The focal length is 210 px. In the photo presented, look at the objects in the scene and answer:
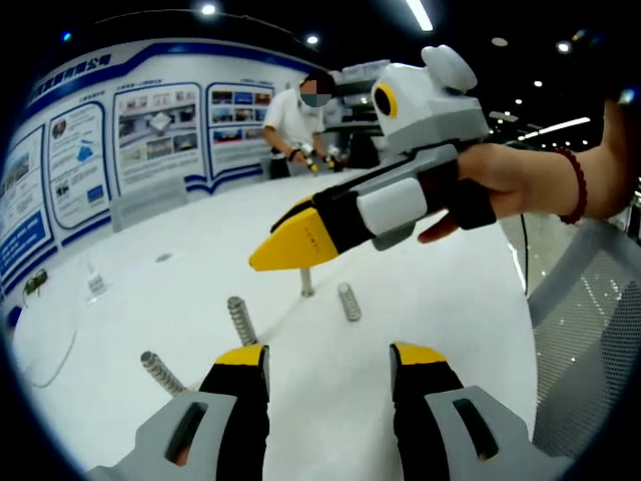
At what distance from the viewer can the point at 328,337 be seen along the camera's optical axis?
0.19 meters

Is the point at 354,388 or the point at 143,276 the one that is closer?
the point at 354,388

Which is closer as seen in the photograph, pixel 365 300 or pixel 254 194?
pixel 365 300

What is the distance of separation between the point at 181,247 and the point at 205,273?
0.551 feet

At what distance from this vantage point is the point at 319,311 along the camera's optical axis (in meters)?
0.22

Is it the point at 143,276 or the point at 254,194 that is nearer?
the point at 143,276

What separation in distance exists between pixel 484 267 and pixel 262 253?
0.33 m

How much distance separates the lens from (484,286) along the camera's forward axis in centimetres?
23.2

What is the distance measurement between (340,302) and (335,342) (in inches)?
2.34

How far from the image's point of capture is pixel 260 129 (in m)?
2.26

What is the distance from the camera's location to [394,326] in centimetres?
19.6

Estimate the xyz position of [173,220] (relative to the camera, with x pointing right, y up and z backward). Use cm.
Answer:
(-54.8, 9.0, -62.2)

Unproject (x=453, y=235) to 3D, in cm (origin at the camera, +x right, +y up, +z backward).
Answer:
(26.8, 2.1, -39.0)

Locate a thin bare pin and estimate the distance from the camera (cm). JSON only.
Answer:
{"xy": [306, 283], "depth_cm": 24.1}

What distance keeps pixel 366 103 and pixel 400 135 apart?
395.0 cm

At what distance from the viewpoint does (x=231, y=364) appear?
0.243 ft

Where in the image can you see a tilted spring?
(160, 373)

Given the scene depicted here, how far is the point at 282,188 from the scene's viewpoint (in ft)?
3.12

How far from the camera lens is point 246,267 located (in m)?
0.32
